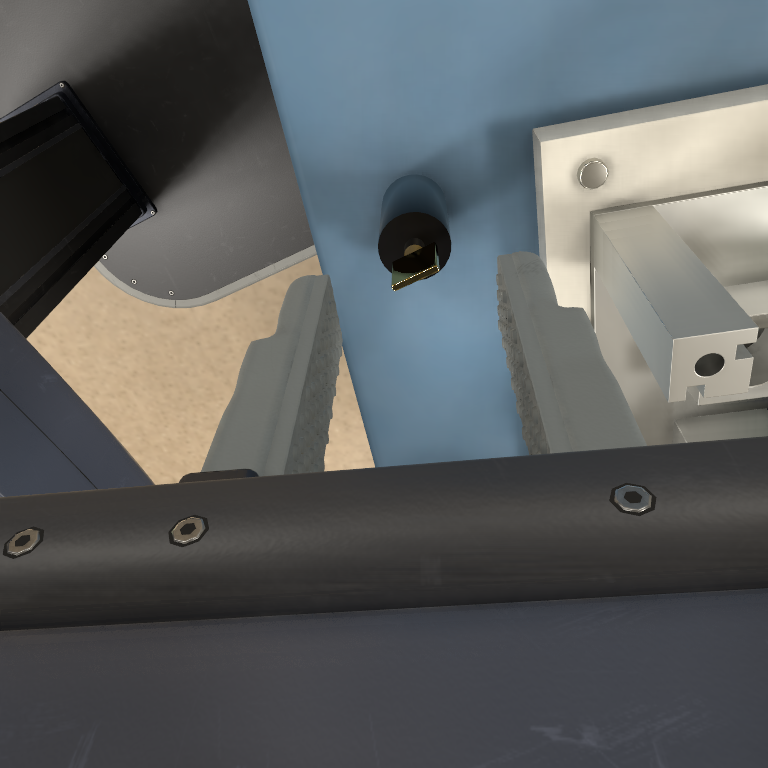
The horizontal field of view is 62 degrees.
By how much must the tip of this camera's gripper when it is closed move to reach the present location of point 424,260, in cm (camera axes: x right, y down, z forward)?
(0.3, -1.3, 1.6)

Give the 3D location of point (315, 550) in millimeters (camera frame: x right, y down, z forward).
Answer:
(-7, 18, 70)

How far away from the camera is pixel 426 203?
192mm

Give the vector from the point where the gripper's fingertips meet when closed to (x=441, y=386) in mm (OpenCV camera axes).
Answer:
(16, 23, 103)

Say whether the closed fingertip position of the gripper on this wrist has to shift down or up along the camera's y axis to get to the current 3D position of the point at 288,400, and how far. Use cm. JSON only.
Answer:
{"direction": "down", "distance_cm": 2.4}

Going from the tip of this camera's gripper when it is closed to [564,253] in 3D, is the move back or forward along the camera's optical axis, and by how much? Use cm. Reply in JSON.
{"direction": "forward", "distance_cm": 5.0}

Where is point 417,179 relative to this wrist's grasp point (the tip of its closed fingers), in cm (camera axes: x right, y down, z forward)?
(0.3, -4.5, 4.7)

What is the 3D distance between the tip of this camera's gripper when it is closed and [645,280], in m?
0.059

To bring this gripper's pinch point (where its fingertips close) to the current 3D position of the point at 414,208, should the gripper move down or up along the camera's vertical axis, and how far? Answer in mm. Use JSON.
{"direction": "up", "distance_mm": 30}

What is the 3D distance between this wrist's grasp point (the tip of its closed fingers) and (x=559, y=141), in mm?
74

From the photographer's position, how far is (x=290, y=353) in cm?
12.8

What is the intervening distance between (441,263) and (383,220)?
0.022 meters

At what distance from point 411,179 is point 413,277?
0.052m

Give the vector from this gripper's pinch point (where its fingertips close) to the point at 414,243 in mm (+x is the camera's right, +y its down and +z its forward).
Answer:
(1, -20, 24)

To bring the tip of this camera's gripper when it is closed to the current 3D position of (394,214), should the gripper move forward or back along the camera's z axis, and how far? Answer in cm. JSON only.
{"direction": "forward", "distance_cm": 2.7}

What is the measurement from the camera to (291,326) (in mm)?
138

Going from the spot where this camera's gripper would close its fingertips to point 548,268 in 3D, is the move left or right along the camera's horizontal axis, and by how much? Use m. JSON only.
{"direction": "right", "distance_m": 0.047}

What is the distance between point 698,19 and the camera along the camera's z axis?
18.6cm

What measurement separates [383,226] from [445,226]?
0.018m

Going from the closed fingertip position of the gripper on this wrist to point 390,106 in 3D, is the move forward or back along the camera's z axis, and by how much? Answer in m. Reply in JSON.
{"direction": "forward", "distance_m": 0.040}
